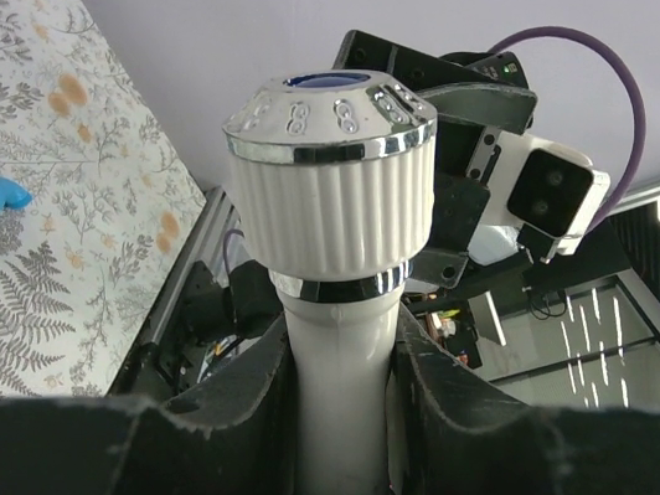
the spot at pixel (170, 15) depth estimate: 28 in
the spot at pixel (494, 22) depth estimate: 28 in
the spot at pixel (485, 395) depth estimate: 3 in
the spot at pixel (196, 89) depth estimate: 30 in
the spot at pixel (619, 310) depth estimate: 154 in
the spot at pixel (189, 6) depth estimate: 28 in
